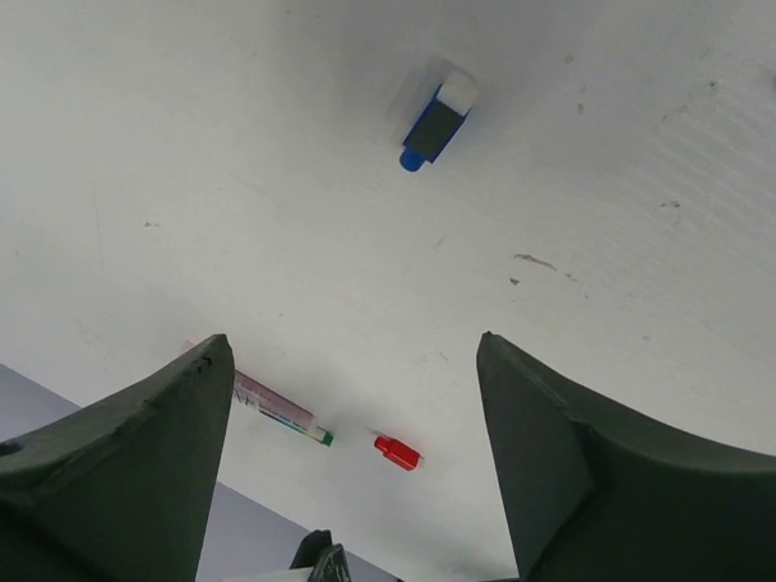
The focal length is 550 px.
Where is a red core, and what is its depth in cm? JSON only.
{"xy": [397, 451], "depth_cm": 40.3}
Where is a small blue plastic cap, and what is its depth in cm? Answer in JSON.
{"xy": [412, 160], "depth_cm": 20.4}
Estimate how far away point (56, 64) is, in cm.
25.4
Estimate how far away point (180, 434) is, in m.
0.102
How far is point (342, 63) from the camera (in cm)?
19.8
